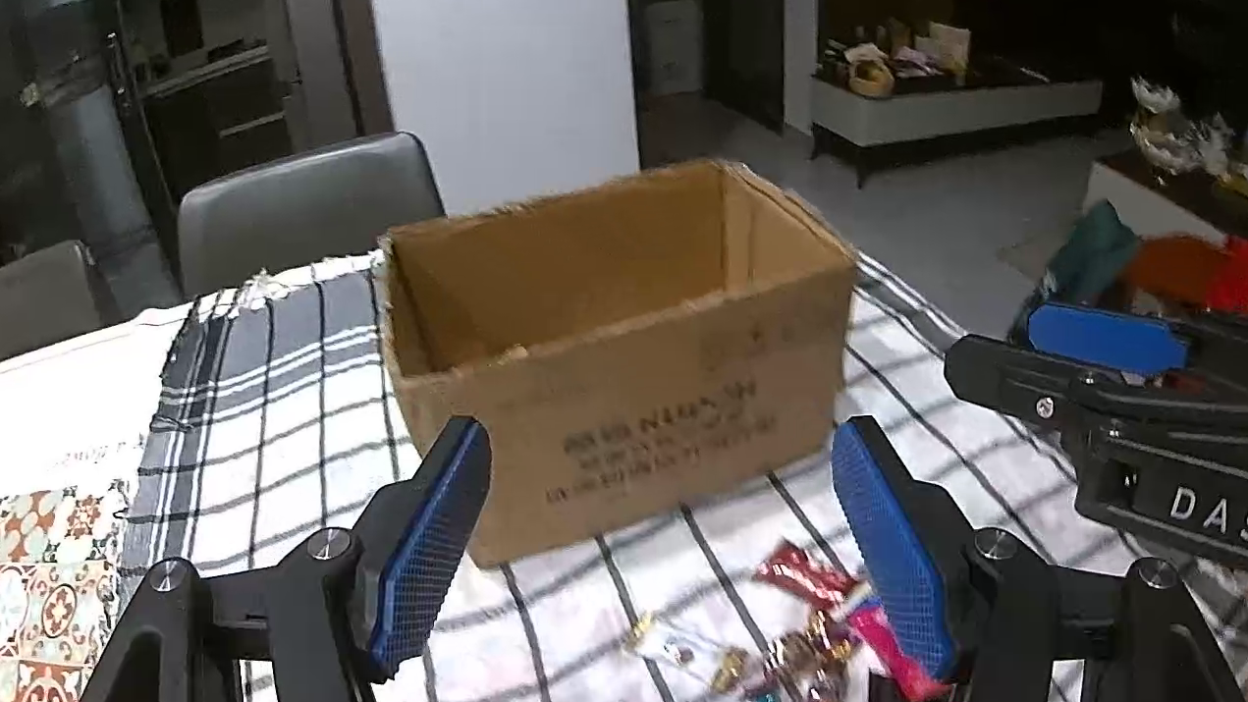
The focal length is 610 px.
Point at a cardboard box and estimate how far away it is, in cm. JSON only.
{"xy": [643, 339], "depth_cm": 25.7}
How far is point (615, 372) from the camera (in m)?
0.260
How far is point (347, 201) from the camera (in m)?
0.661
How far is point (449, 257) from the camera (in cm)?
35.5
